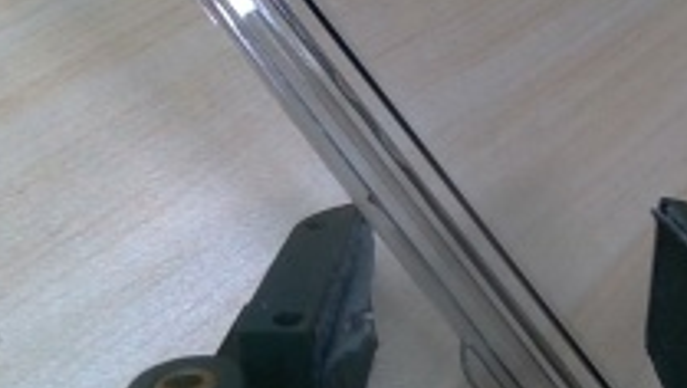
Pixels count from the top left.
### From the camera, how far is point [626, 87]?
144 mm.

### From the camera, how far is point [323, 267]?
83 mm.

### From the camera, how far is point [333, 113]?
114 mm.

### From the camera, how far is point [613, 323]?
110 mm.

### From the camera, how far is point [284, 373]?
72 mm.

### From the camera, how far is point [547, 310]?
101 mm.

